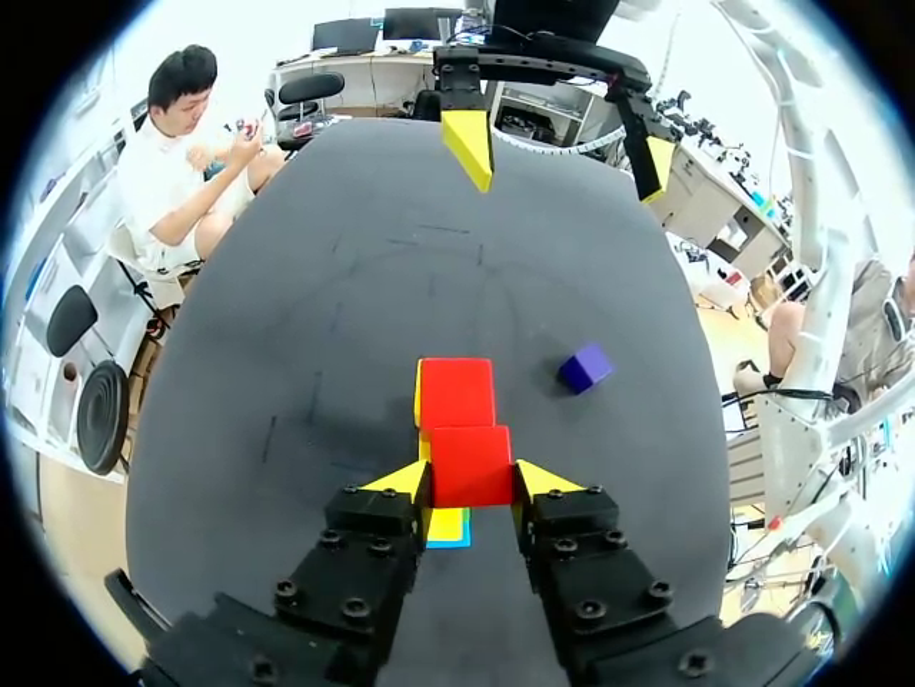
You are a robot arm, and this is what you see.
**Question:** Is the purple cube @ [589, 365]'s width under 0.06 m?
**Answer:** yep

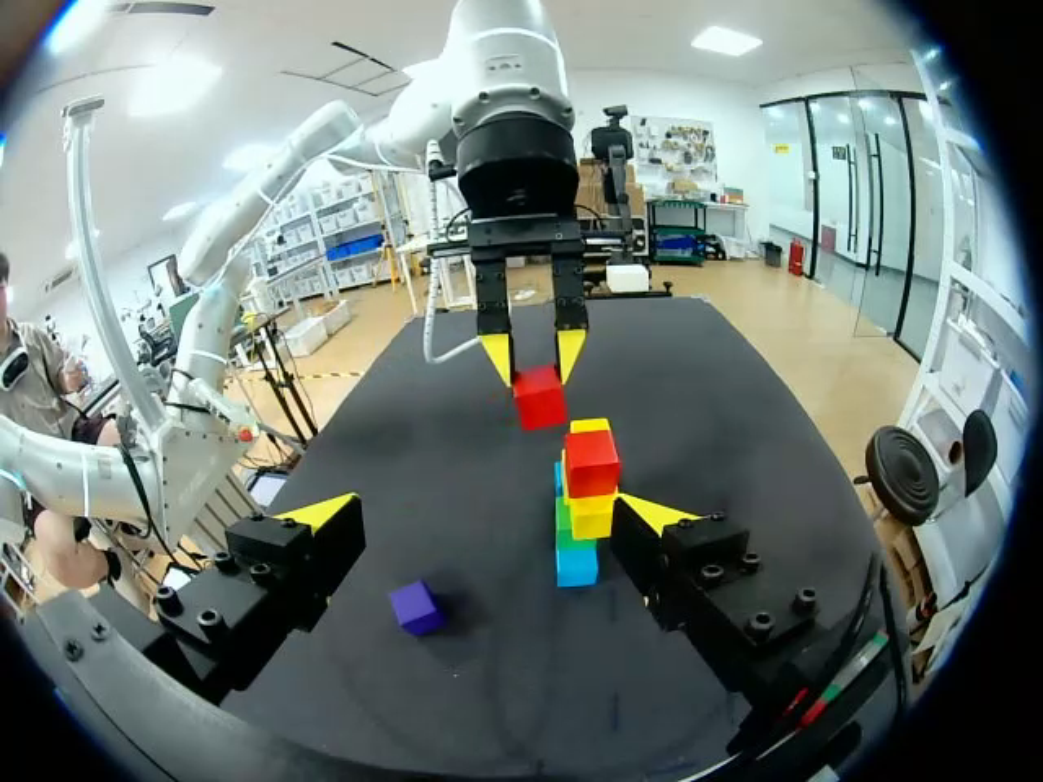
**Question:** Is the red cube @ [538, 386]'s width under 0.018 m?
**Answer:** nope

